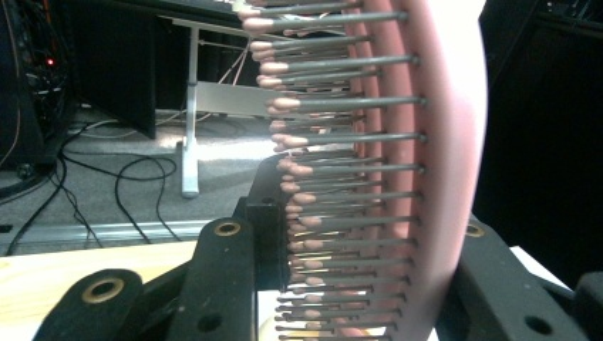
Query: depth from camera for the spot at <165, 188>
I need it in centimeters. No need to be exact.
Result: 136 cm
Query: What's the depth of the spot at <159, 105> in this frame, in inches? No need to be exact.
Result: 67 in
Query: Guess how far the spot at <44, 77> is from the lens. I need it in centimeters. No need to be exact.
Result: 133 cm
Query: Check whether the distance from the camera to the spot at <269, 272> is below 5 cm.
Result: No
